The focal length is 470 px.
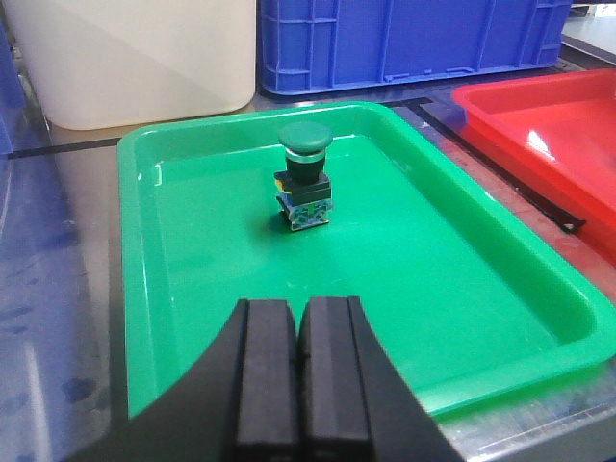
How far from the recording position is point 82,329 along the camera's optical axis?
289 millimetres

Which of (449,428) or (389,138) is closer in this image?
(449,428)

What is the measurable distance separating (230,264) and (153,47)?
0.817 ft

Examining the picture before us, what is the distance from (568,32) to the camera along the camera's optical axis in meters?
0.744

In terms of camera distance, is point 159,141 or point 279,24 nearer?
point 159,141

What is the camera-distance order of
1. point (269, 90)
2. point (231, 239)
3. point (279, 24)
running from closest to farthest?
1. point (231, 239)
2. point (279, 24)
3. point (269, 90)

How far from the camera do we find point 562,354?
244 millimetres

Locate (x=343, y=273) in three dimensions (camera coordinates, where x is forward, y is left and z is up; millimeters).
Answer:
(327, -32, -43)

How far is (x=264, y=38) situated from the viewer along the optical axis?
0.551 metres

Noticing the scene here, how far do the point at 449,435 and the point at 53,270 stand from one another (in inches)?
10.63

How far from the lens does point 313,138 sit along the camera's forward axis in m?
0.325

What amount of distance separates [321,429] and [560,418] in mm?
228

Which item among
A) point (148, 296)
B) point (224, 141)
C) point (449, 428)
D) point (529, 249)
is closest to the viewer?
point (449, 428)

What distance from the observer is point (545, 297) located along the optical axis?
29.4cm

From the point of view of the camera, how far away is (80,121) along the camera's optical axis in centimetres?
48.4

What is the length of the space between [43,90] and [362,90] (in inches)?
13.95

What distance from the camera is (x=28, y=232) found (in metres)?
0.365

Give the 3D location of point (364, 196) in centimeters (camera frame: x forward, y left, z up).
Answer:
(40.3, -5.7, 1.2)

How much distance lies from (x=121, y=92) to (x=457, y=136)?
346 millimetres

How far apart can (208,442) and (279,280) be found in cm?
25.9

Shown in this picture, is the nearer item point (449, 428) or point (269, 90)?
point (449, 428)

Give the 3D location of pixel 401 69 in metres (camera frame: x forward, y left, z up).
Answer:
(0.597, -0.131, 0.177)

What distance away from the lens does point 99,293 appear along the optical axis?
31.3 centimetres
